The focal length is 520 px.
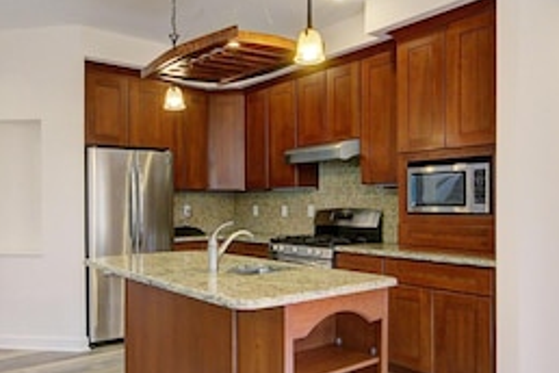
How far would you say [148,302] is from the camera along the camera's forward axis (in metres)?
2.79

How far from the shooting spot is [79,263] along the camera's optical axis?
429cm

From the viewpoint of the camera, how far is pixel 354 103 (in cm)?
448

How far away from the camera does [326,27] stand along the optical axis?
15.2 ft

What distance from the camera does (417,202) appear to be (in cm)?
385

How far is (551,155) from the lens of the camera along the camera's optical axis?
10.9 feet

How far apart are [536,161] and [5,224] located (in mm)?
4404

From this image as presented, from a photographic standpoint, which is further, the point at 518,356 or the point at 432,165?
the point at 432,165

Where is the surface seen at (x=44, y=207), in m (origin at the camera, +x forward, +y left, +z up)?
(4.28, 2.04, -0.19)

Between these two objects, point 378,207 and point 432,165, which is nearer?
point 432,165

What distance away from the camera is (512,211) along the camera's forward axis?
3084 millimetres

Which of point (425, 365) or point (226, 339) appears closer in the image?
point (226, 339)

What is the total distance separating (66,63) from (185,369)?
3.03m

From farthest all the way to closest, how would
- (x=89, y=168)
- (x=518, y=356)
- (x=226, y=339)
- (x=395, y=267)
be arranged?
(x=89, y=168) > (x=395, y=267) > (x=518, y=356) > (x=226, y=339)

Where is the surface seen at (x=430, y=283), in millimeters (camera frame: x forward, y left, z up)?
(3483, -972, -649)

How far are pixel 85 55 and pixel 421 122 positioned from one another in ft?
9.28

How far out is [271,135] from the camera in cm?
517

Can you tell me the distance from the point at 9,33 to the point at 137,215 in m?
1.92

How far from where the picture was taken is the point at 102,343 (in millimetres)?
4428

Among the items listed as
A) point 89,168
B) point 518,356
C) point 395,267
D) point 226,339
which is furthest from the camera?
point 89,168

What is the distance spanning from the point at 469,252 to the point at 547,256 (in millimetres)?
459

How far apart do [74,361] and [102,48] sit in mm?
2661

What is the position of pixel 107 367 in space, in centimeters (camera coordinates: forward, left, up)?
(383, 135, -141)
